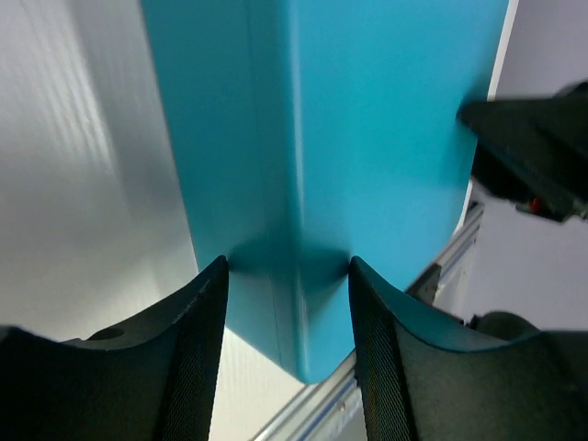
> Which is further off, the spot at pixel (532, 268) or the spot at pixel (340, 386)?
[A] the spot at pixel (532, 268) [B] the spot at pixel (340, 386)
A
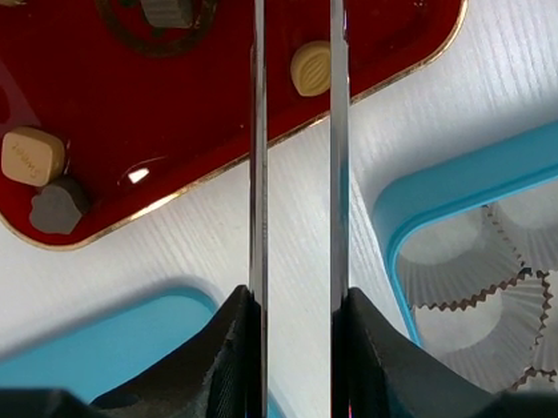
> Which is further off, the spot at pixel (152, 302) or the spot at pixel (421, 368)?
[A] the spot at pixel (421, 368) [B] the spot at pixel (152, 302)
B
